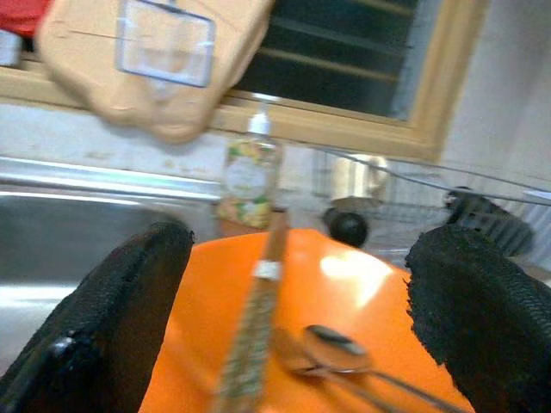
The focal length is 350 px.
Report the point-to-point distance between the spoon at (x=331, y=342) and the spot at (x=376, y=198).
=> Looks like 33.4cm.
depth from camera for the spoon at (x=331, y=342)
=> Close to 23.1cm.
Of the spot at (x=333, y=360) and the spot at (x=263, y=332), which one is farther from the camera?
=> The spot at (x=333, y=360) lies farther out.
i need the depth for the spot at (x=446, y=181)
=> Somewhere near 68.8cm.
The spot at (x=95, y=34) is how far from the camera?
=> Roughly 49.7cm.
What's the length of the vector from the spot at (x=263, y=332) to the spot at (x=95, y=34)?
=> Straight line: 52.4cm.
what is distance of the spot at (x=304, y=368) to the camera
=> That's 21.0cm.
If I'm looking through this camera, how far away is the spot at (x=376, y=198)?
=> I'd estimate 52.6cm.
